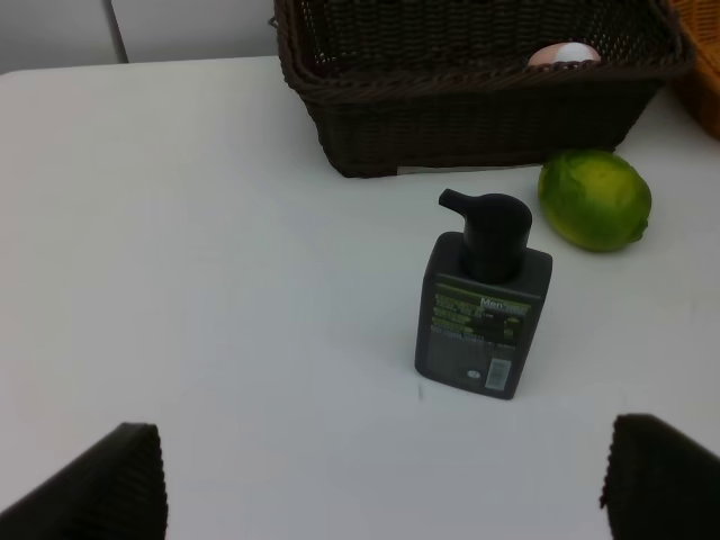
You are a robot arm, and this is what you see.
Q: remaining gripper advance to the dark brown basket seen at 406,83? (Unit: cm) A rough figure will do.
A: 37 cm
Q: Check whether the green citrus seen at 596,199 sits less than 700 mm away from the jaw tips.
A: Yep
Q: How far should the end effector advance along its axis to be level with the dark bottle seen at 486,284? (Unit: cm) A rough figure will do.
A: 21 cm
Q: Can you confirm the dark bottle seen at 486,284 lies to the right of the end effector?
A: Yep
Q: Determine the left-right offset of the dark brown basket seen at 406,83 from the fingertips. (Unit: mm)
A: Right: 26 mm
